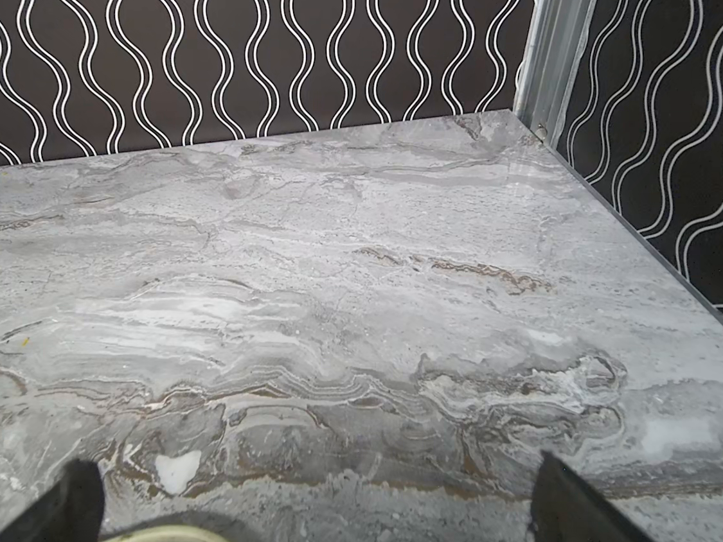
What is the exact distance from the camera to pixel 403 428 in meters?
0.216

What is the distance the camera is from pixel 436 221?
1.074 feet

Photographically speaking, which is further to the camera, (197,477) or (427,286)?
(427,286)

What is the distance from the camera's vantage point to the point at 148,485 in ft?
0.642

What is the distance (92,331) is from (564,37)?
0.470 metres

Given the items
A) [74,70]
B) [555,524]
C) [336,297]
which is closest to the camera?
[555,524]

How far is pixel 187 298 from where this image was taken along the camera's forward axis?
27.4 centimetres

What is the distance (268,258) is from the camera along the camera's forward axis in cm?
30.0

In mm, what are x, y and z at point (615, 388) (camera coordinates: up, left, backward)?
(-54, -126, -233)

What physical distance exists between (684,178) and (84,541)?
40.4 centimetres

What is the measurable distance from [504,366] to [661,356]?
0.267ft

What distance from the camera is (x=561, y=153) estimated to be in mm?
487

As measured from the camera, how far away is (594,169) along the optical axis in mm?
440

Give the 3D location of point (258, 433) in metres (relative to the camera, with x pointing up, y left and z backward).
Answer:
(-0.074, 0.051, -0.213)

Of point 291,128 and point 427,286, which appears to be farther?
point 291,128

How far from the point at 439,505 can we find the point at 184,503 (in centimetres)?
11.1

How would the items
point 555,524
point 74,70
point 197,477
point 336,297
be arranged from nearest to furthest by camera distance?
point 555,524
point 197,477
point 336,297
point 74,70

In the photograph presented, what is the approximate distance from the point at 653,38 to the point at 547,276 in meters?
0.210

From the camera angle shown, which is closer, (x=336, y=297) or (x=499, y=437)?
(x=499, y=437)

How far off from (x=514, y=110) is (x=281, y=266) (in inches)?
13.15

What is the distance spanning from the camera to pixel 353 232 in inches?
12.60

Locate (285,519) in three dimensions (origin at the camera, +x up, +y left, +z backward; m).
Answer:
(-0.098, 0.033, -0.188)

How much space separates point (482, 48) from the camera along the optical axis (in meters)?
0.441
